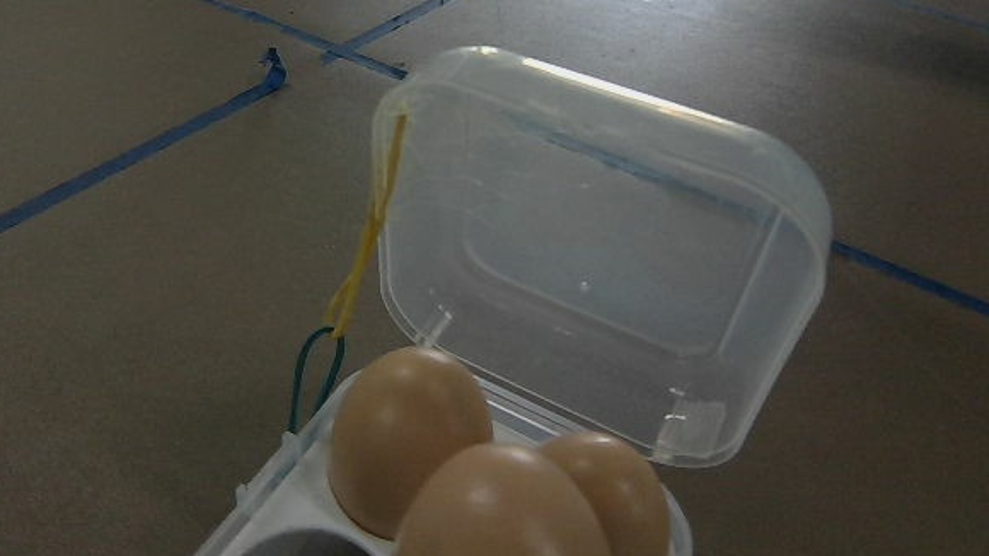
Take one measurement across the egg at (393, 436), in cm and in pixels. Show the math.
Actual span ≈ 4.3 cm
Opposite edges: (334, 496), (463, 367)
Span in pixels = √((463 - 334)² + (496 - 367)²) = 182 px
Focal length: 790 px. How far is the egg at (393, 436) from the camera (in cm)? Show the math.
Distance = focal length · actual span / span in pixels = 790 · 4.3 / 182 = 18.7 cm
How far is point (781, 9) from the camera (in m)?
0.630
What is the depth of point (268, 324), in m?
0.296
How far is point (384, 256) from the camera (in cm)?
21.7
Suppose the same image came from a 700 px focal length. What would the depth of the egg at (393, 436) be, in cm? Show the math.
Distance = focal length · actual span / span in pixels = 700 · 4.3 / 182 = 16.5 cm
